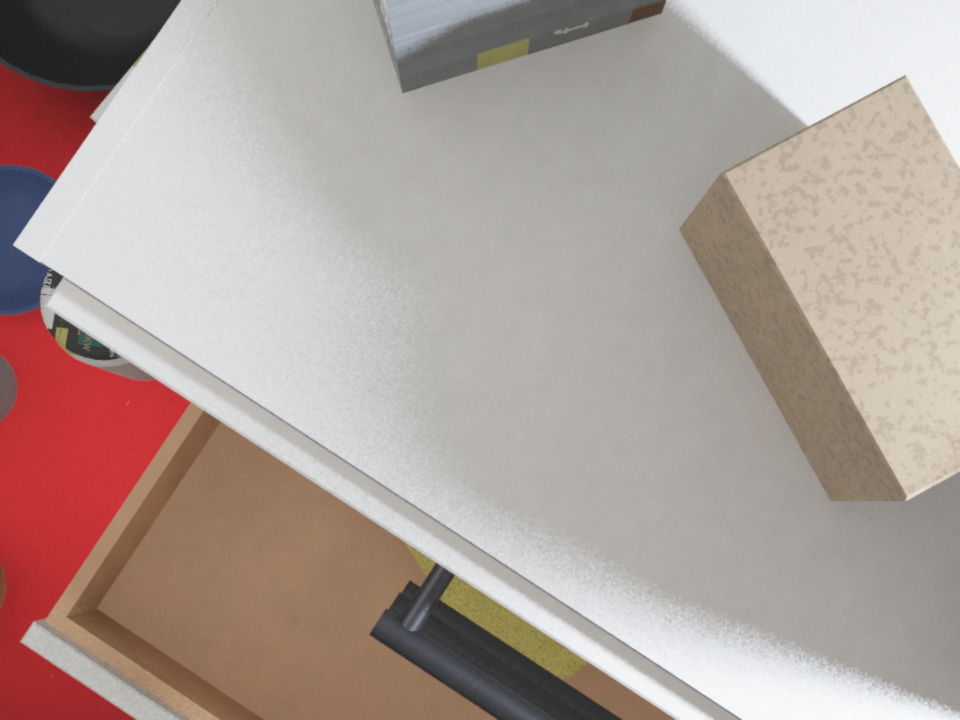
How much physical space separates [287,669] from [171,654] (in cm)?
6.5

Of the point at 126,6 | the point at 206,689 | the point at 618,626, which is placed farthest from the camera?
the point at 126,6

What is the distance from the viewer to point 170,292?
0.463 meters

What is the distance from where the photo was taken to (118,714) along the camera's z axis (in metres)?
0.894

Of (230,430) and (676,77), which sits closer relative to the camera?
(676,77)

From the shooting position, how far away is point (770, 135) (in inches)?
18.44

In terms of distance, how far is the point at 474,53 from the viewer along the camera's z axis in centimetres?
45.1

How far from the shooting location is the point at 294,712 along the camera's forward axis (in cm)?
79.5

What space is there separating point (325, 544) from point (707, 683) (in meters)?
0.386

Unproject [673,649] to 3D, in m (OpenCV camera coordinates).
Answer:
(0.061, 0.091, 0.452)

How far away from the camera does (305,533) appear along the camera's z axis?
2.638 ft

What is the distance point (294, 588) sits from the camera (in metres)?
0.801

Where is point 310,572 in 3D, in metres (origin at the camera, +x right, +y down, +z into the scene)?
(-0.094, 0.118, 0.802)

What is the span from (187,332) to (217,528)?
1.186 ft

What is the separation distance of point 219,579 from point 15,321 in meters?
0.240

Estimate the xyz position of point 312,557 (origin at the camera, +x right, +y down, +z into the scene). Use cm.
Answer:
(-9.3, 11.0, 80.3)

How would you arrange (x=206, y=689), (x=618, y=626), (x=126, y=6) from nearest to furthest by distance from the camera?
(x=618, y=626)
(x=206, y=689)
(x=126, y=6)

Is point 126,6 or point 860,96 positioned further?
point 126,6

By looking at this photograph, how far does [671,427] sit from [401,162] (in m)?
0.122

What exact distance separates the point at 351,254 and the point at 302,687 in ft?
1.309

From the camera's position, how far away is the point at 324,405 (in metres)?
0.460

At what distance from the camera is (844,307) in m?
0.380

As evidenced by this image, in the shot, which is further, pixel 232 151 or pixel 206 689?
pixel 206 689
